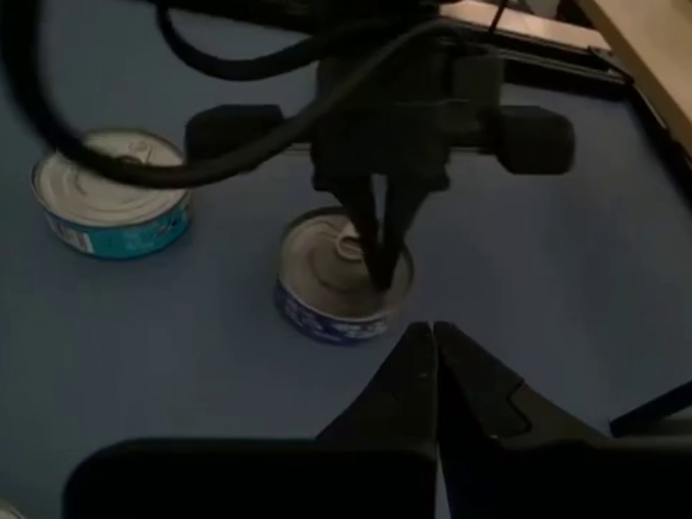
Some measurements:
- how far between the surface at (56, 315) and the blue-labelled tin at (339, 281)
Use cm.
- 15.5 cm
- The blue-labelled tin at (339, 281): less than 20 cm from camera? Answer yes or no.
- no
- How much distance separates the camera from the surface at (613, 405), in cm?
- 29.4 cm
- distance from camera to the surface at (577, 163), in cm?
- 45.6 cm
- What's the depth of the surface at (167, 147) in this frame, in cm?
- 31.7 cm
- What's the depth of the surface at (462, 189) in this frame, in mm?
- 397 mm
